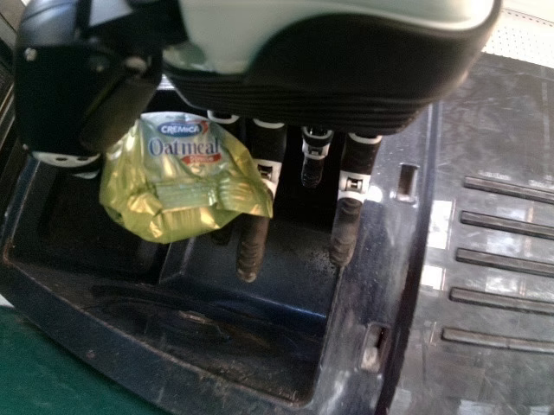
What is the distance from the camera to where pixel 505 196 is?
126 mm

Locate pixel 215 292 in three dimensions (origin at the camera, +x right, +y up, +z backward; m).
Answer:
(-0.112, -0.162, -0.462)

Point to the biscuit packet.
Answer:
[177, 177]

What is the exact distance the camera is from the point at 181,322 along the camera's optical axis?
10.29 inches

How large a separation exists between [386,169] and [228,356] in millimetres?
165

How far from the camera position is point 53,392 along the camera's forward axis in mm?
125

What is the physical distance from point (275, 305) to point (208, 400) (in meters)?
0.293

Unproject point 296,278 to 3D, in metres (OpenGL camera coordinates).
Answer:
(0.010, -0.132, -0.445)

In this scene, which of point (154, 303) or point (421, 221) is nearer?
point (421, 221)

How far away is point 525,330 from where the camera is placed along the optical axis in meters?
0.100

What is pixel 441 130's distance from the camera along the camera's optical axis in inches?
5.88

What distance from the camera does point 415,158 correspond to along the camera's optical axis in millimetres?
178

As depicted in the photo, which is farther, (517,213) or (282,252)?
(282,252)

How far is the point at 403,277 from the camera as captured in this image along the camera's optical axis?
15.4 centimetres

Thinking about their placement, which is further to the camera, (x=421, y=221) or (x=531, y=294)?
(x=421, y=221)

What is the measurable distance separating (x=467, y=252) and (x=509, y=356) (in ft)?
0.165

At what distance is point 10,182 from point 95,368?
0.194 meters

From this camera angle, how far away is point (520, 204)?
0.399 ft
